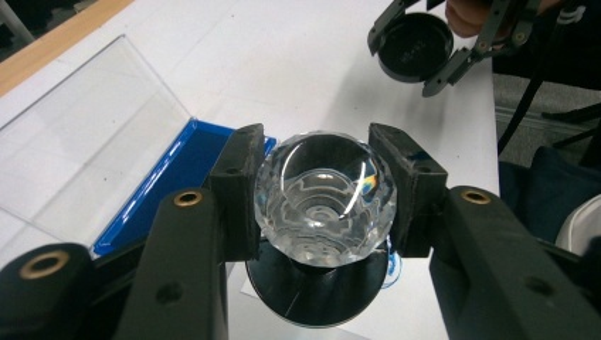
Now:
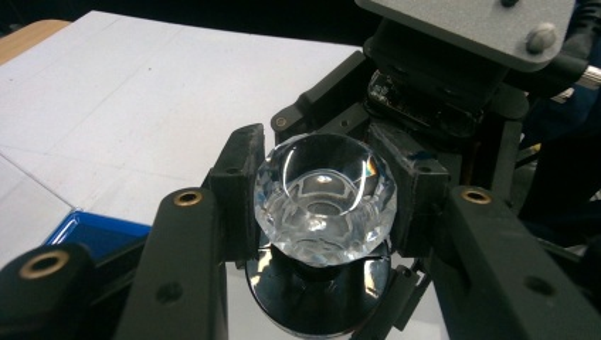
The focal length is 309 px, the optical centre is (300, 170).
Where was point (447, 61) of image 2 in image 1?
out of view
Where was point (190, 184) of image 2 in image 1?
[275, 107]
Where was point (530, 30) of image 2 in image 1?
out of view
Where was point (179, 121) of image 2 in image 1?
[261, 58]
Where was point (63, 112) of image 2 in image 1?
[168, 50]
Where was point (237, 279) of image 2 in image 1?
hidden
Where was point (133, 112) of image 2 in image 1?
[223, 51]
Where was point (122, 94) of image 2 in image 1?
[213, 36]
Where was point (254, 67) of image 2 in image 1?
[324, 13]
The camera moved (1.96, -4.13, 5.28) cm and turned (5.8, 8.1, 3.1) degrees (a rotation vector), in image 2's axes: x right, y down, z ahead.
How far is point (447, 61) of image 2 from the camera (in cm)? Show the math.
Match in image 1: out of view, so can't triangulate
Estimated depth: about 10.0 cm
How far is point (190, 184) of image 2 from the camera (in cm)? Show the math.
Match in image 1: (275, 107)
Lens distortion: small
Without the rotation = (275, 107) rotated by (-5.8, -8.1, -3.1) degrees = (228, 141)
Shift in y = 141 - 184 = -43 px
Pixels from centre = 141 - 170 = -29 px
Depth = (focal length * move down - pixels from centre * move ahead) / shift = (309 * (-4.13) - (-29) * 5.28) / (-43) = (-1276.17 - (-153.12)) / (-43) = -1123.05 / (-43) = 26.1 cm
